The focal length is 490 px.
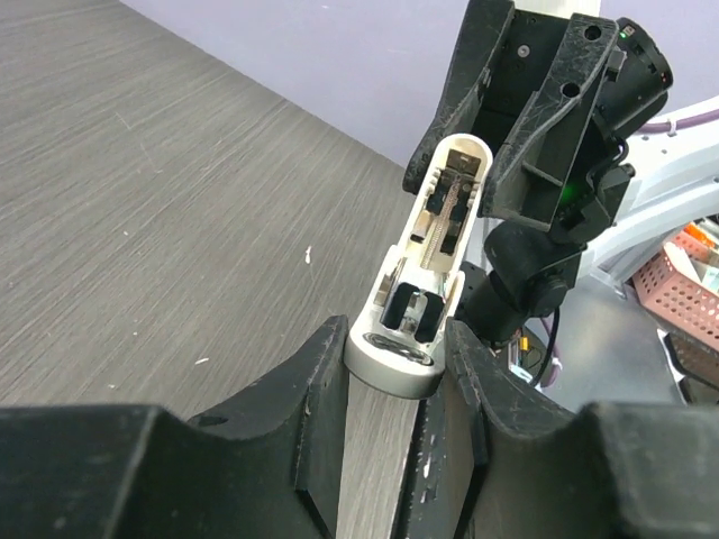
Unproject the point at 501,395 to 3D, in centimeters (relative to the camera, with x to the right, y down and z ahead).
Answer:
(2.6, 2.3, 8.5)

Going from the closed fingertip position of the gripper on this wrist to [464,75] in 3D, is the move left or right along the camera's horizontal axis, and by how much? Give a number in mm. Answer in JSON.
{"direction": "right", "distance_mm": 39}

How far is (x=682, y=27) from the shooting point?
0.55m

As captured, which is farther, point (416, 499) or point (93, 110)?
point (93, 110)

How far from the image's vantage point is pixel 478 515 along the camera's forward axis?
2.36 inches

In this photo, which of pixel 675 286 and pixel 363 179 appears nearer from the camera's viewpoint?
pixel 363 179

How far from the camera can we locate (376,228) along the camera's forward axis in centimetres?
59.1

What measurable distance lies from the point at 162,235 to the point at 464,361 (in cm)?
39.2

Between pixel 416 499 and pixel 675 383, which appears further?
pixel 675 383

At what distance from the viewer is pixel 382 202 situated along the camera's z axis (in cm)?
63.7

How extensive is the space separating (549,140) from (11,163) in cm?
43.3

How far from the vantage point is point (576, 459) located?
0.117ft

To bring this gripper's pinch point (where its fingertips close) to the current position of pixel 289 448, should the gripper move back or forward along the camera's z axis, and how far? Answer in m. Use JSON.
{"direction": "back", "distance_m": 0.089}

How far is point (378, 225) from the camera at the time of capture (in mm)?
596

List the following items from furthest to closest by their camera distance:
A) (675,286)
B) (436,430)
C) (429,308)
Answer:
(675,286) → (436,430) → (429,308)

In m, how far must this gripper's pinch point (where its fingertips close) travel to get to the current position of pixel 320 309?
0.31

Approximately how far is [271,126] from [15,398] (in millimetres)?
443

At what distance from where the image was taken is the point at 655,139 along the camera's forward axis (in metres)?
0.37

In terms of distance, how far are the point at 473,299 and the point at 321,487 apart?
1.454 feet

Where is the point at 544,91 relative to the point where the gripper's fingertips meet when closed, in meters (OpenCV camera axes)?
(0.072, -0.097, 0.058)

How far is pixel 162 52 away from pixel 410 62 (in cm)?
33.0

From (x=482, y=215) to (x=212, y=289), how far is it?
303 mm

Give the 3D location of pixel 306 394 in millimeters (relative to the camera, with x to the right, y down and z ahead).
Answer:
(-9, 22, 88)

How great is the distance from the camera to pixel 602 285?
0.74 meters

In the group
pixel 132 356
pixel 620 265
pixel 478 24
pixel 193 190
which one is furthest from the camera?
pixel 620 265

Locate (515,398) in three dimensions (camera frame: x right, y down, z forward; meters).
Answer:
(0.027, 0.023, 0.083)

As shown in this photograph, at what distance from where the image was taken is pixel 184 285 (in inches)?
16.32
